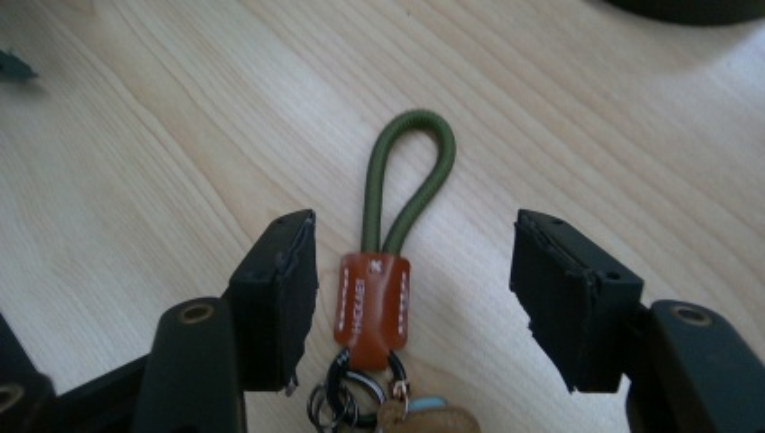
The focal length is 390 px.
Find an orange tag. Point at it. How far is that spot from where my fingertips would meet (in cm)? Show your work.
Where the fingertips would meet: pixel (412, 239), depth ~ 11.2 cm
Orange tag: pixel (372, 296), depth ~ 13.7 cm
Forward = object depth - fingertip depth = 13.7 - 11.2 = 2.5 cm
Right of the fingertips ~ -1.2 cm
Down from the fingertips ~ 2.2 cm
Distance = sqrt(forward**2 + right**2 + down**2) = sqrt(2.5**2 + (-1.2)**2 + 2.2**2) = 3.5 cm
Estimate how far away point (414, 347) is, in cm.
14.3
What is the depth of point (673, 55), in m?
0.18
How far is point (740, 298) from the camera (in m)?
0.15
